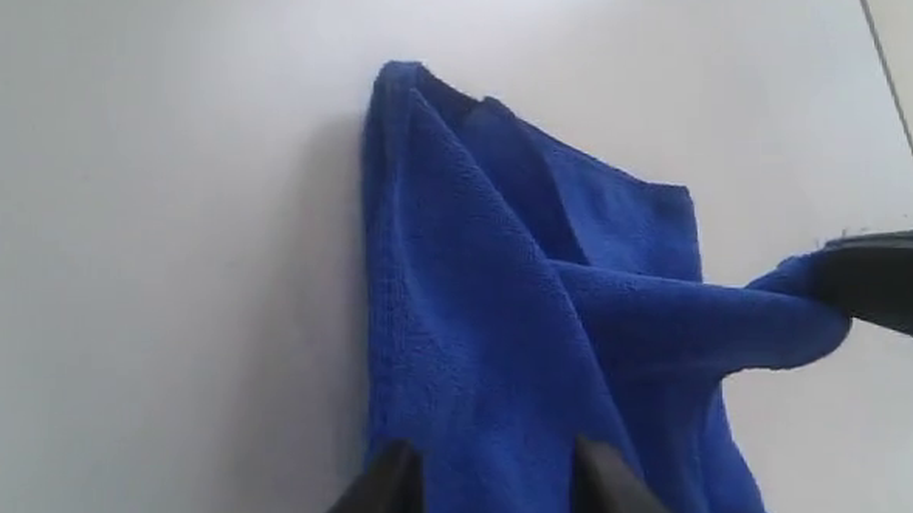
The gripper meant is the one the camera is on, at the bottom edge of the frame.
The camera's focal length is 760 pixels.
**Is the gripper pointing at the towel at pixel <544, 312> tightly enough, meaning within 3cm? Yes or no?**
Yes.

**Looking down the gripper's axis, how far ahead of the tips is the towel at pixel <544, 312>?**
9.6cm.

